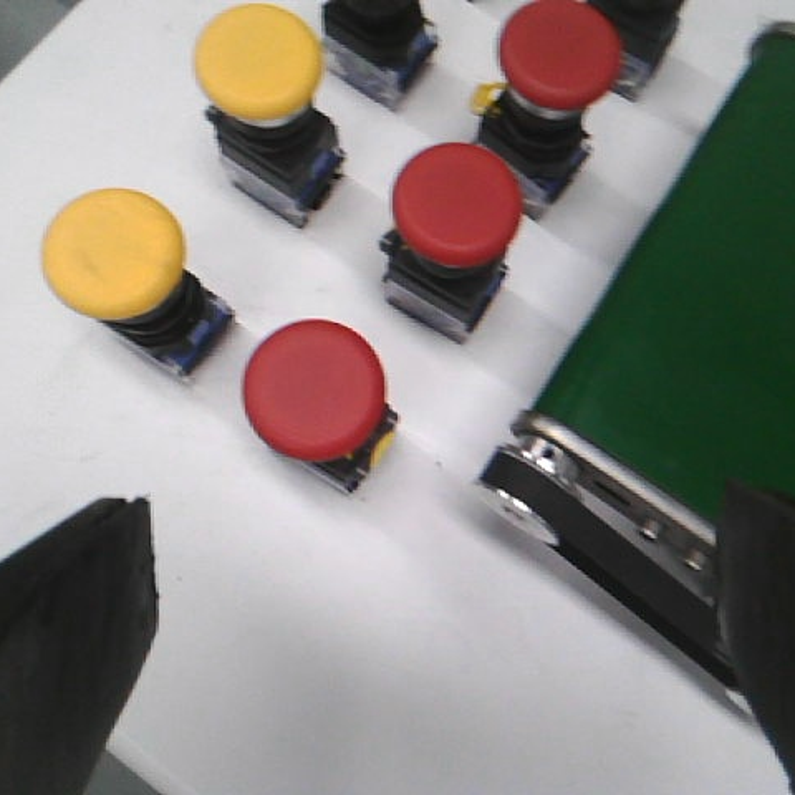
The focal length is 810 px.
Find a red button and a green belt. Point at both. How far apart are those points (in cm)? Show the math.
Red button: pixel (313, 390), depth ≈ 21.9 cm
Green belt: pixel (782, 365), depth ≈ 23.1 cm
Difference across the image ≈ 13.0 cm
Depth difference = 23.1 - 21.9 = 1.2 cm
Distance = sqrt(difference across the image^2 + depth difference^2) = sqrt(13.0^2 + 1.2^2) = 13.1 cm
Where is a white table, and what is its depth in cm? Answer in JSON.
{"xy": [451, 664], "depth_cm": 27.1}
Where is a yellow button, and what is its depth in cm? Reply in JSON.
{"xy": [113, 254], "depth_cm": 22.9}
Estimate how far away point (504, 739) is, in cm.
26.5
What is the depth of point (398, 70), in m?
0.307
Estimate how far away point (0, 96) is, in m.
0.321
